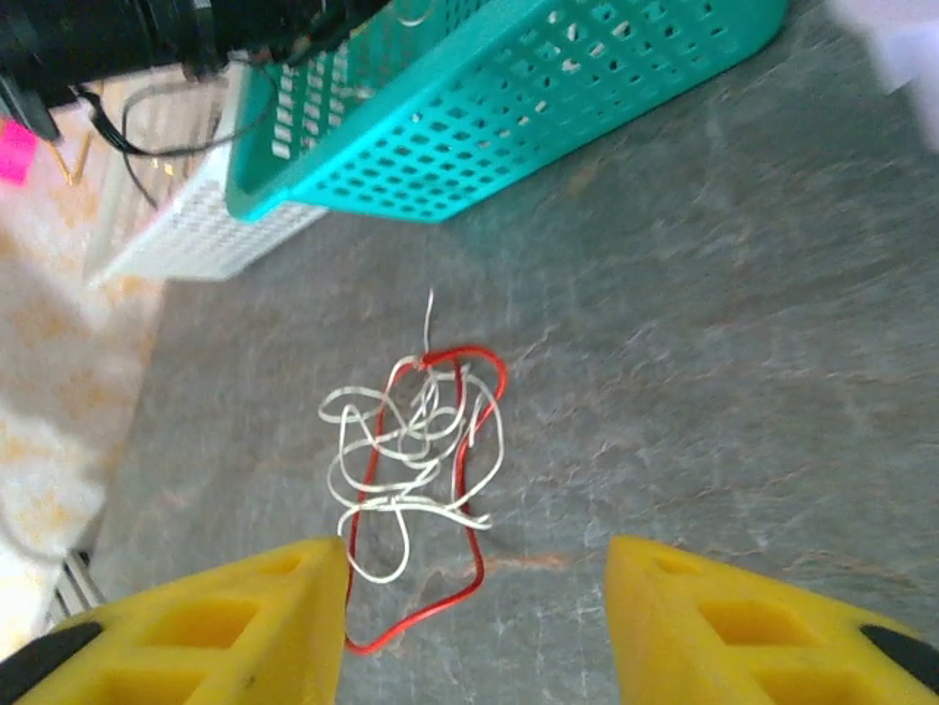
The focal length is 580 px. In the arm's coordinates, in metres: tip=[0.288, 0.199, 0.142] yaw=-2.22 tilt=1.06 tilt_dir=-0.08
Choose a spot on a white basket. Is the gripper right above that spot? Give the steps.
White basket: at (191, 241)
Going straight down, the gripper lands at: (753, 566)
Error right in the image ≈ -0.312 m
Error up in the image ≈ 0.214 m
Image right, in the arm's axes = (cos(yaw), sin(yaw)) = (cos(-2.22), sin(-2.22)) = (-0.605, -0.797)
Image up, in the arm's axes = (-sin(yaw), cos(yaw)) = (0.797, -0.605)
Move = error right × image right + error up × image up = -0.312 × (-0.605, -0.797) + 0.214 × (0.797, -0.605) = (0.359, 0.119) m
Goal = tip + move = (0.288, 0.199) + (0.359, 0.119) = (0.647, 0.318) m
Length of the move = √(0.359² + 0.119²) = 0.378 m
Lined up (within 0.02 m)? 0.378 ≥ 0.02, so no
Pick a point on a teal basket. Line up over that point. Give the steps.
Teal basket: at (451, 99)
Going straight down, the gripper lands at: (753, 566)
Error right in the image ≈ -0.043 m
Error up in the image ≈ 0.153 m
Image right, in the arm's axes = (cos(yaw), sin(yaw)) = (cos(-2.22), sin(-2.22)) = (-0.605, -0.797)
Image up, in the arm's axes = (-sin(yaw), cos(yaw)) = (0.797, -0.605)
Move = error right × image right + error up × image up = -0.043 × (-0.605, -0.797) + 0.153 × (0.797, -0.605) = (0.148, -0.058) m
Goal = tip + move = (0.288, 0.199) + (0.148, -0.058) = (0.436, 0.141) m
Length of the move = √(0.148² + (-0.058)²) = 0.159 m
Already lined up (within 0.02 m)? 0.159 ≥ 0.02, so no
